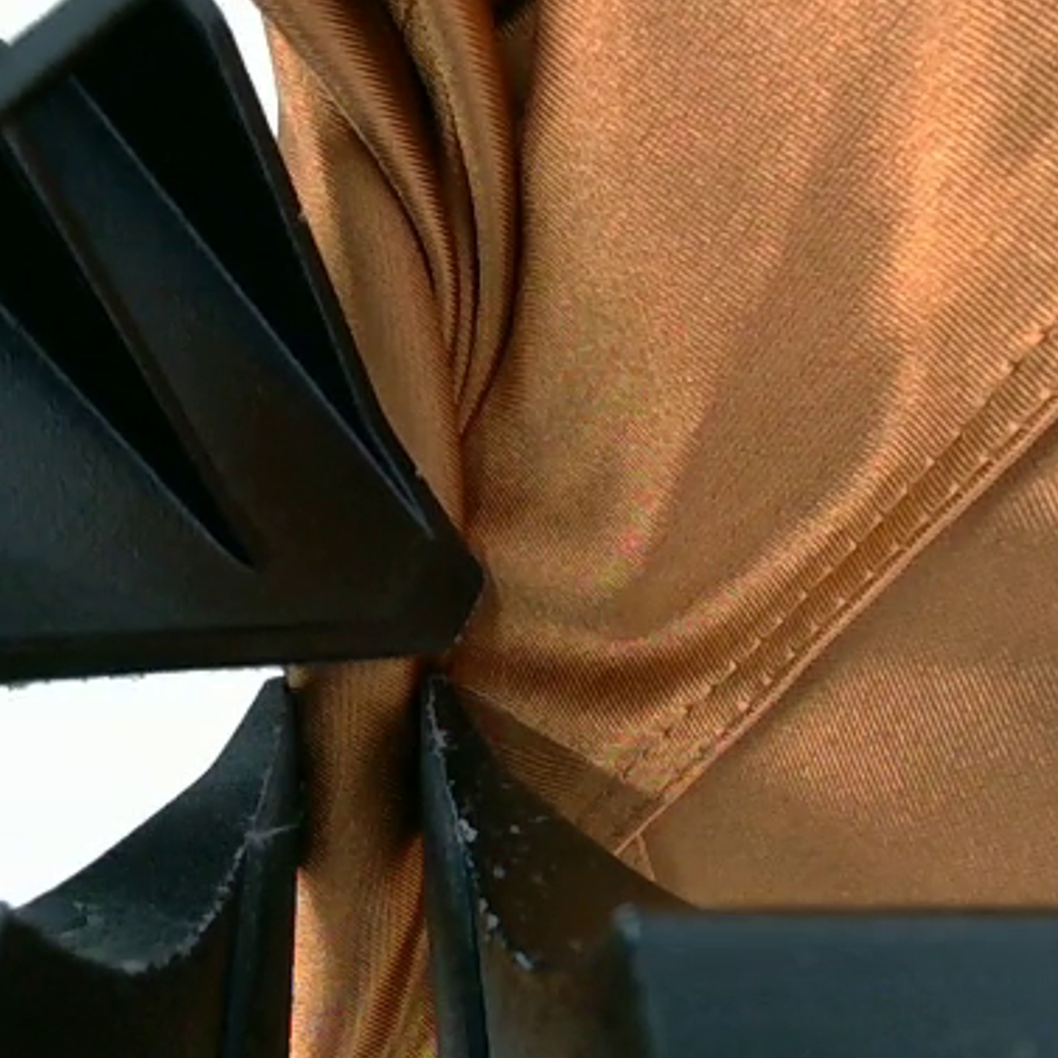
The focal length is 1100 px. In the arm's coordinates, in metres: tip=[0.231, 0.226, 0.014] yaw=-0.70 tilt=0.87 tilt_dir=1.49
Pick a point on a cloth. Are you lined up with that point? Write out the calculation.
Cloth: pixel (801, 251)
Spot straight below the gripper: (397, 704)
Offset right in the picture ≈ 0.053 m
Offset up in the picture ≈ 0.060 m
Picture right, in the arm's axes = (cos(yaw), sin(yaw)) = (cos(-0.70), sin(-0.70)) = (0.765, -0.644)
Picture up, in the arm's axes = (-sin(yaw), cos(yaw)) = (0.644, 0.765)
Move = offset right · picture right + offset up · picture up = 0.053 · (0.765, -0.644) + 0.060 · (0.644, 0.765) = (0.079, 0.012) m
Target = tip + move = (0.231, 0.226) + (0.079, 0.012) = (0.310, 0.238) m
Distance to move = √(0.079² + 0.012²) = 0.080 m
Lined up (within 0.02 m)? 0.080 ≥ 0.02, so no
